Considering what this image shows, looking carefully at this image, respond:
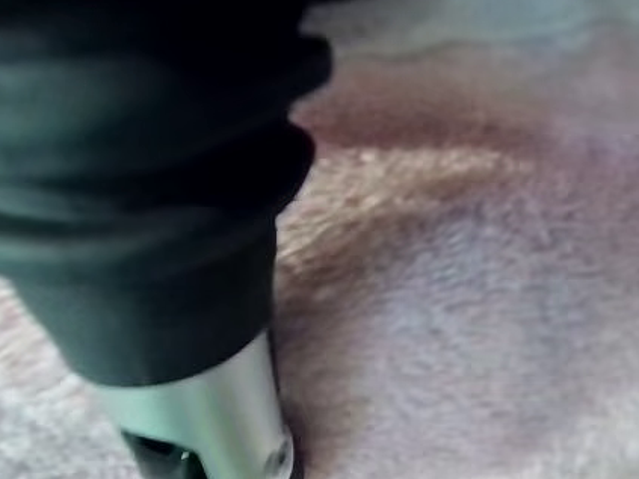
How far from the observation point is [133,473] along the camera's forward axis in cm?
10.1

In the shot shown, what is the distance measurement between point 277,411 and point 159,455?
0.022 meters

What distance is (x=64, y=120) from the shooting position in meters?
0.047

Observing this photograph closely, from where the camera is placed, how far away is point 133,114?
48 millimetres

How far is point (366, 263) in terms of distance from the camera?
9.7cm

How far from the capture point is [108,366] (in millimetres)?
65

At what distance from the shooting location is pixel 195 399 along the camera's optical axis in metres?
0.070

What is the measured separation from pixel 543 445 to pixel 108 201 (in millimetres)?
109

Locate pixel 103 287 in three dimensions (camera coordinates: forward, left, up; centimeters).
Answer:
(5.7, 2.6, -0.6)

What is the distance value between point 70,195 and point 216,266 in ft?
0.058

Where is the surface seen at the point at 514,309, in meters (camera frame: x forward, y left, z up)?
(0.098, -0.044, -0.015)

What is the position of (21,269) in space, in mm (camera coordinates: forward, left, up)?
(55, 34, -4)

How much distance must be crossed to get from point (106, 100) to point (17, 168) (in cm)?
1.2

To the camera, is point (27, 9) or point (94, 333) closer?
point (27, 9)

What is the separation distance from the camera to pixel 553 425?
0.105 m

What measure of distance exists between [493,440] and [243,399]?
0.065 meters

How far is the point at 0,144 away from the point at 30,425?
0.078m

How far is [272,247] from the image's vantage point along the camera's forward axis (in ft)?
0.222

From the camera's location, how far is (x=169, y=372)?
0.218 feet
